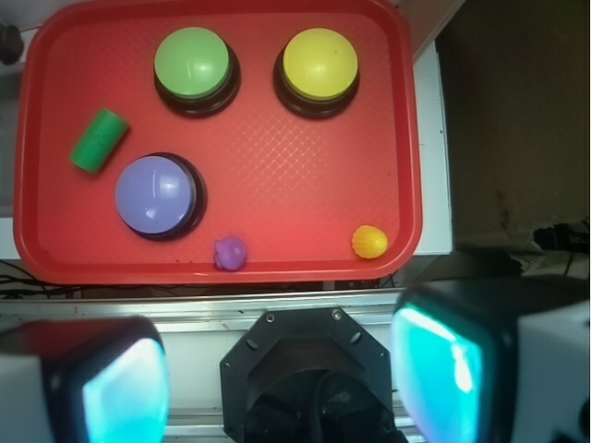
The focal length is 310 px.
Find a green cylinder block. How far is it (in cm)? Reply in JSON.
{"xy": [99, 141], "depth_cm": 28.5}
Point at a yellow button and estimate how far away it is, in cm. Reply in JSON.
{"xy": [319, 67], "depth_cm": 28.0}
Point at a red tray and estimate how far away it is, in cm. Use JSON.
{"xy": [277, 165], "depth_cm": 31.0}
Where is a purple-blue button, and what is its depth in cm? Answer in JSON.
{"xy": [159, 196], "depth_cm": 27.7}
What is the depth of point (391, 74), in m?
0.319
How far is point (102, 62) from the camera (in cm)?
31.2
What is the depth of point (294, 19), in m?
0.319
